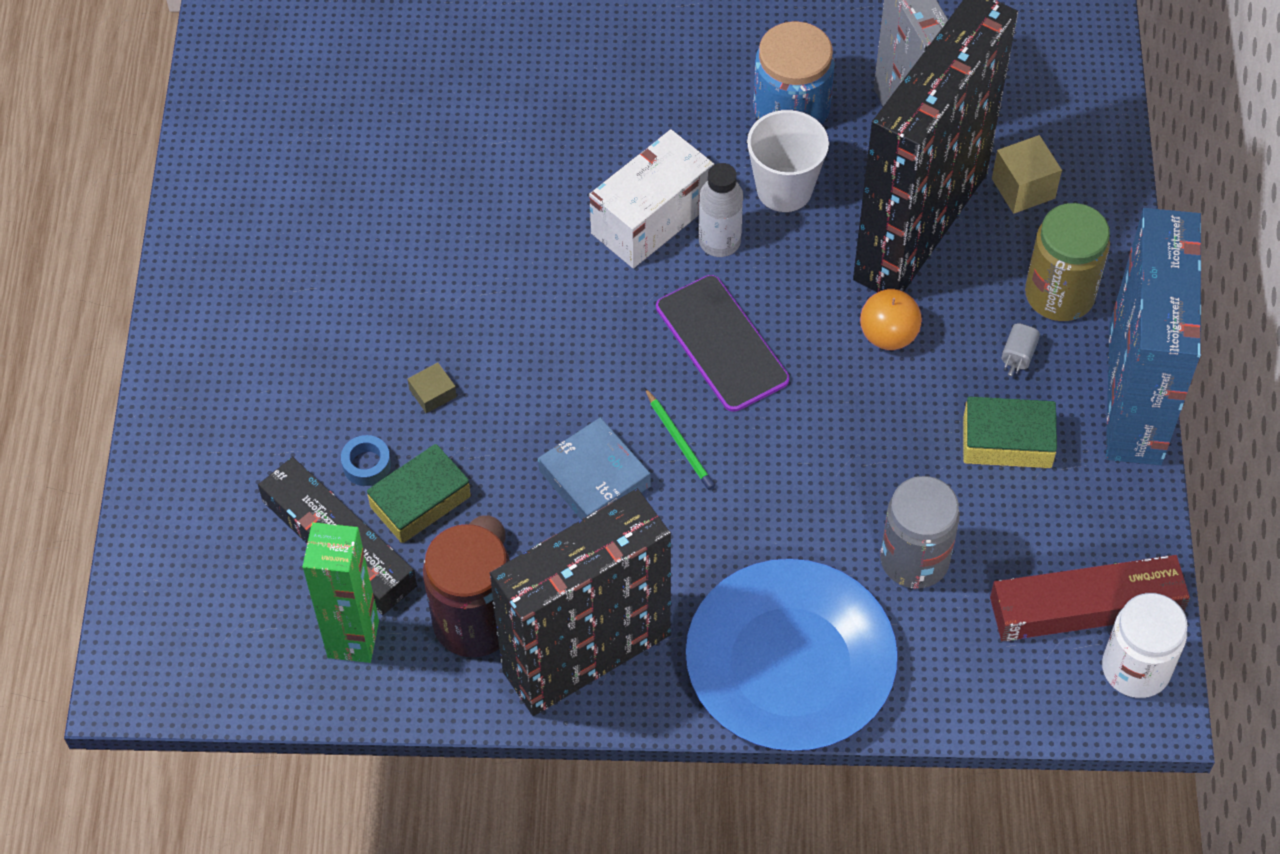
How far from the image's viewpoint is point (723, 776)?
313.9cm

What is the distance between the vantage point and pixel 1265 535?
277.8 cm

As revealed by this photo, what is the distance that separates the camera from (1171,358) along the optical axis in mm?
2309

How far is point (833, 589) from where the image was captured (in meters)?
2.391

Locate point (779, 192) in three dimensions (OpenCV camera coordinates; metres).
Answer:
(0.149, -0.251, 2.605)

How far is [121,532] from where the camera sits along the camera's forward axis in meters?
2.448

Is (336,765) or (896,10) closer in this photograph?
(896,10)

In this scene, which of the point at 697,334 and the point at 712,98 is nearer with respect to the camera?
the point at 697,334

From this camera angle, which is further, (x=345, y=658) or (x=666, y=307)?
(x=666, y=307)

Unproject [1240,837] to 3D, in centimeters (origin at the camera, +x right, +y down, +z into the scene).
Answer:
(71.0, 48.5, 287.5)

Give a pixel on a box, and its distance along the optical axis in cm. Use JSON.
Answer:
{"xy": [593, 469], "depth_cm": 244.9}

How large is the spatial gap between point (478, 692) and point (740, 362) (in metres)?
0.454

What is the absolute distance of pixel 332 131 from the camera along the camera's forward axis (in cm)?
270.6

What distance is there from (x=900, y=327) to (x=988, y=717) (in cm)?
42.4

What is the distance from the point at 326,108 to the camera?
8.932 ft

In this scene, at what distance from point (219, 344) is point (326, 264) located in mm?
147

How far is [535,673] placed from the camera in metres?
2.266

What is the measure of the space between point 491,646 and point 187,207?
0.644 metres
